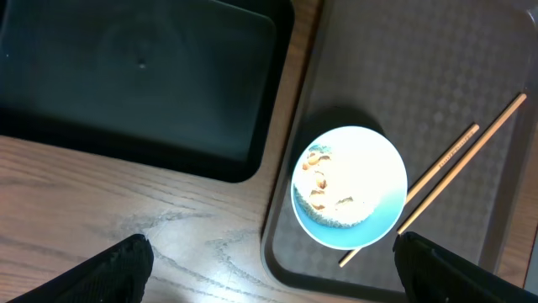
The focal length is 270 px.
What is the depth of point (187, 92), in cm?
27.9
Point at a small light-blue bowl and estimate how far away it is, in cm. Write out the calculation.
Position in the image: (380, 162)
Endpoints: (305, 231), (392, 145)
Span in the image = √((392 − 305)² + (231 − 145)²) = 122 px
Physical span ≈ 12.1 cm
Depth = focal length × physical span / span in the image = 270 × 12.1 / 122 = 26.8 cm
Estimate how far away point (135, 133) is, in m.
0.273
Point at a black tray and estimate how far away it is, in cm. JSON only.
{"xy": [423, 64], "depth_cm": 32.2}
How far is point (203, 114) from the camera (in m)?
0.283
